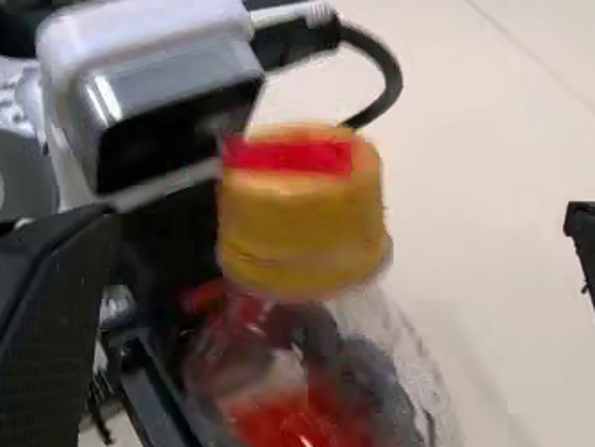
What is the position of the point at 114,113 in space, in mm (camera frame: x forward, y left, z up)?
(131, 35, 21)

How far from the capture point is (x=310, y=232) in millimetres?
118

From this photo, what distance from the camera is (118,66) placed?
0.136 meters

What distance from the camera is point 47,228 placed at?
87 millimetres

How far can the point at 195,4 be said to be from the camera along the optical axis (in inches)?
5.83

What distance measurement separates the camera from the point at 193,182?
0.583 feet

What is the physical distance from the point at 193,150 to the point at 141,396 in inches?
2.10

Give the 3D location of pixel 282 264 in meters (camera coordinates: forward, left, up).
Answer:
(0.121, 0.003, -0.007)

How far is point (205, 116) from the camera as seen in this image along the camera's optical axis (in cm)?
14.6

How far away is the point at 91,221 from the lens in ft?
0.302

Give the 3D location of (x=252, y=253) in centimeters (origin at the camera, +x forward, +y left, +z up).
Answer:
(12.2, 0.8, -0.5)

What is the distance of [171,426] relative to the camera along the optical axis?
0.154 meters

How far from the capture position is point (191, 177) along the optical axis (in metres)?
0.169
